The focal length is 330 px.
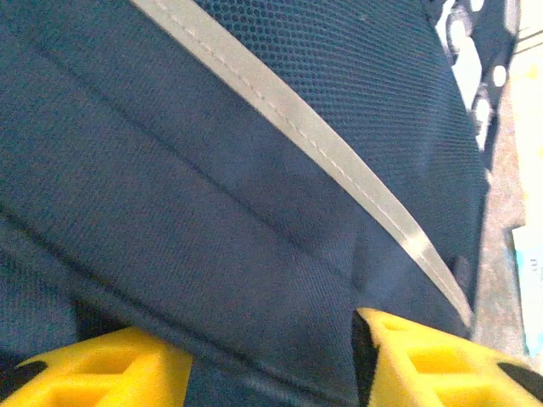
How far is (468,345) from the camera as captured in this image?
69 mm

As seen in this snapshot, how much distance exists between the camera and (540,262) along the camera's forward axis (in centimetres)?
46.8

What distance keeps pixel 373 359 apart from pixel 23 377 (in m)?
0.070

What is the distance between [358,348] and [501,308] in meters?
0.433

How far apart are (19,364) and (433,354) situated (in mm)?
87

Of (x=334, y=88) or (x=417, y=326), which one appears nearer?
(x=417, y=326)

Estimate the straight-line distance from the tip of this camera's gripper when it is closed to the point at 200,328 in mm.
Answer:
24

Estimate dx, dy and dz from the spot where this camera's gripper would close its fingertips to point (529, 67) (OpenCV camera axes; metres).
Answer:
(0.458, -0.275, 0.487)

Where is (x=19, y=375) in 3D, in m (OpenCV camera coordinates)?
(-0.046, 0.032, 0.062)

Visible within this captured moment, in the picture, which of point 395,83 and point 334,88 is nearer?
point 334,88

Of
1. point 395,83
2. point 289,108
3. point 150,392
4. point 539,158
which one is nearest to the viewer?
point 150,392

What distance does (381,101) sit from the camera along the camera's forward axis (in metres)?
0.128

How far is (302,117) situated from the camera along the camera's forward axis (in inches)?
3.85

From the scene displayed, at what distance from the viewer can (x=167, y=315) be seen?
7.3 centimetres

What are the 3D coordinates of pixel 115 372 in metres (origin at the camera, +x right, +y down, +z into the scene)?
(-0.032, 0.035, 0.070)

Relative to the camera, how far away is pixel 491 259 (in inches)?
16.26

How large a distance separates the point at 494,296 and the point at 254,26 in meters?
0.452

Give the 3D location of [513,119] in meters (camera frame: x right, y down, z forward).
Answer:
(0.400, -0.138, 0.536)

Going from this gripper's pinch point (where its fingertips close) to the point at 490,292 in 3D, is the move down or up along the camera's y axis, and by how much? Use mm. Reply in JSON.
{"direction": "down", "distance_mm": 71}

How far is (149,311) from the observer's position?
0.071 m

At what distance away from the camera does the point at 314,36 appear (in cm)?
10.0

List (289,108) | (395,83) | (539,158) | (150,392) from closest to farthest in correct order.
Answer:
(150,392)
(289,108)
(395,83)
(539,158)

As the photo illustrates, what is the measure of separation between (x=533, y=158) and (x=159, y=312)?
2.283ft

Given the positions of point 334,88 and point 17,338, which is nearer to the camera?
point 17,338

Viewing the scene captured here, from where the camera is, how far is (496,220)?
1.437 feet

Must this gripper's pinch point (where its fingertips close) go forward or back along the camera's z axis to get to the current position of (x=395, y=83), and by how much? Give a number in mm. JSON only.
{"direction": "forward", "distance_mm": 43}

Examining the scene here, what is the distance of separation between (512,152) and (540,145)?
0.100 m
